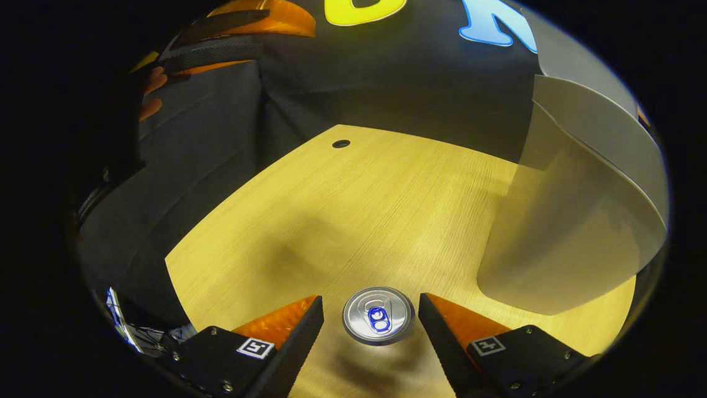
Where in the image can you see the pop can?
[378,315]

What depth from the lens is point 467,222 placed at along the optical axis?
0.32m

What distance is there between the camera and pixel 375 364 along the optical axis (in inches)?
6.72

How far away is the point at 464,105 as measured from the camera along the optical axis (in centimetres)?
43.7

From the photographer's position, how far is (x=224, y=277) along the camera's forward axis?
304mm

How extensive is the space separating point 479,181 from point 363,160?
29.3 centimetres

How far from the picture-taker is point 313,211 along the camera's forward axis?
0.41 meters

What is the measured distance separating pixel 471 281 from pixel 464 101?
1.606ft

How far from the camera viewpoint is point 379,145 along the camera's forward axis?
0.59 m

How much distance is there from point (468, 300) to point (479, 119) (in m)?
0.50

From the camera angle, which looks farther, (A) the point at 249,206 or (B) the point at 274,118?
(B) the point at 274,118

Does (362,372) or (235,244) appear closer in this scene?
(362,372)

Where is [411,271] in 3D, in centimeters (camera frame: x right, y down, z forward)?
(8.4, 11.7, 27.2)

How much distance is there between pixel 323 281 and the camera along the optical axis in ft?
0.93

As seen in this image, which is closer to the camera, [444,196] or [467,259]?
[467,259]

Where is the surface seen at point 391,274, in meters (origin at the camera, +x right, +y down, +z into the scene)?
(0.055, 0.121, 0.273)

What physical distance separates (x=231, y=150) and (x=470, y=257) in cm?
102.4

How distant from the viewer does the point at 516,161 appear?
0.43 meters
